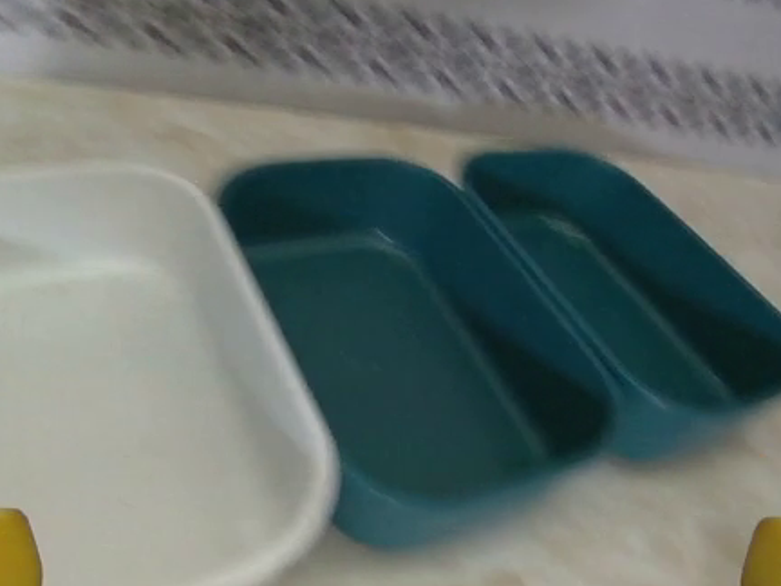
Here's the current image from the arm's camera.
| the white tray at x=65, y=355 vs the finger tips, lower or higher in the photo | higher |
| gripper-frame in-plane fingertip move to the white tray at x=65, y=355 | left by 16.8 centimeters and down by 11.9 centimeters |
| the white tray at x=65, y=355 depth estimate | 36.5 centimeters |
